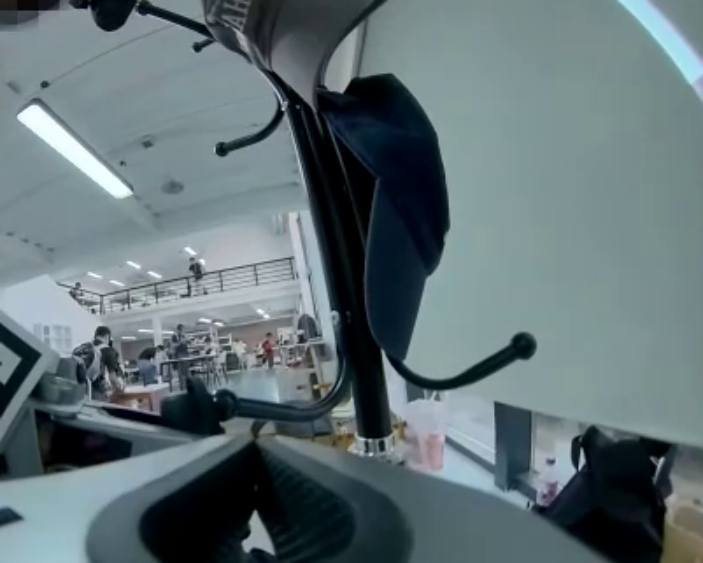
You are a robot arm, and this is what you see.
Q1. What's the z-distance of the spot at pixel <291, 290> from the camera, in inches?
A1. 133.2 inches

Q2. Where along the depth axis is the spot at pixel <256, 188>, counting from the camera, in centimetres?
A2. 285.9 centimetres

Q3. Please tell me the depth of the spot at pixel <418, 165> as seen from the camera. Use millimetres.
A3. 191 millimetres

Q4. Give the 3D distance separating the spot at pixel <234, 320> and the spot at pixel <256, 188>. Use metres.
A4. 1.700 metres

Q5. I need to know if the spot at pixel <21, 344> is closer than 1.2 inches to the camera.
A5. No

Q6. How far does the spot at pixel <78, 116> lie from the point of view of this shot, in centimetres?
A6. 106.8 centimetres

